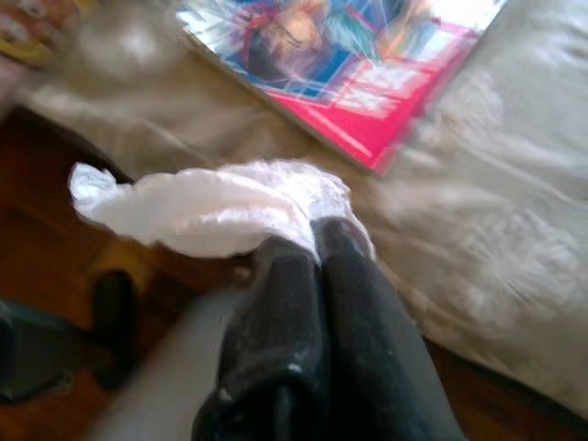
Quick sanity check: the colourful comic book at <344, 61> more than 46 centimeters out from the camera?
no
Which is closest to the camera between the point at <515, 360> and the point at <491, 78>?
the point at <491, 78>
Estimate the distance between the camera and the point at <473, 312>.
28.1 centimeters
